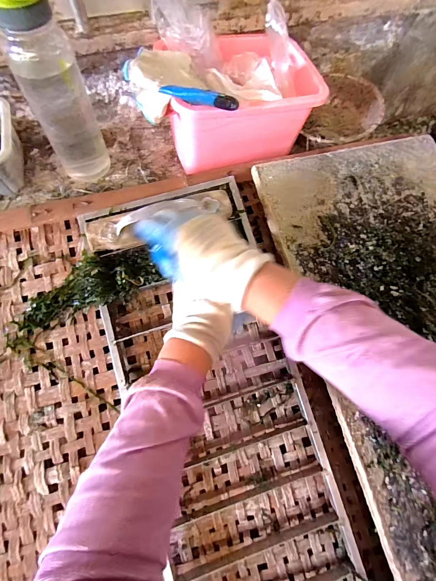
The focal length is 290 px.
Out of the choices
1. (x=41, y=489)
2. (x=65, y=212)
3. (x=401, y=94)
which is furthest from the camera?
(x=401, y=94)

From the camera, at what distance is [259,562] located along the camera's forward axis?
0.391 metres

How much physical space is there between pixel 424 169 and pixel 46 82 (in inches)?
24.09

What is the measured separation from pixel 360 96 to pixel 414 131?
362 mm

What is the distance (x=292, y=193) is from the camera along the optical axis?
0.453 metres

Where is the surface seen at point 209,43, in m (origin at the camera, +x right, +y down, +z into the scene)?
(-0.015, -0.400, 0.463)

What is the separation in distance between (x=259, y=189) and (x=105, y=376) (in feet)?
1.201

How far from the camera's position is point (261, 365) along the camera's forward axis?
0.431 metres

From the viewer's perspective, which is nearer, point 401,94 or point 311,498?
point 311,498

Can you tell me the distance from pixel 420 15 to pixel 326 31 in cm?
21.5

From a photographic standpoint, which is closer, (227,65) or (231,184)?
(231,184)

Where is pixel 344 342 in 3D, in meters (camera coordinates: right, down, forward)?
(0.110, 0.045, 0.249)

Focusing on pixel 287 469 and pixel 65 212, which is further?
pixel 65 212

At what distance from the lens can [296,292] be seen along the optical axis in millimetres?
272

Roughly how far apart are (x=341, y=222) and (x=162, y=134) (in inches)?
17.18

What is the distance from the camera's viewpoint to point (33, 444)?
38.8cm

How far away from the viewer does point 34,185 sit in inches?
21.09

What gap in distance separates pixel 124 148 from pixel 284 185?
0.362m

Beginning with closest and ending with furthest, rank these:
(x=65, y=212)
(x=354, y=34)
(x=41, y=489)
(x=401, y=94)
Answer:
(x=41, y=489) < (x=65, y=212) < (x=354, y=34) < (x=401, y=94)

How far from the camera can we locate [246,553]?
1.277ft

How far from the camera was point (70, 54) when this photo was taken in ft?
1.292

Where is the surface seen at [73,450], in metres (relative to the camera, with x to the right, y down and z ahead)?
(-0.197, 0.219, 0.391)

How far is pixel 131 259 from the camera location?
1.433 ft
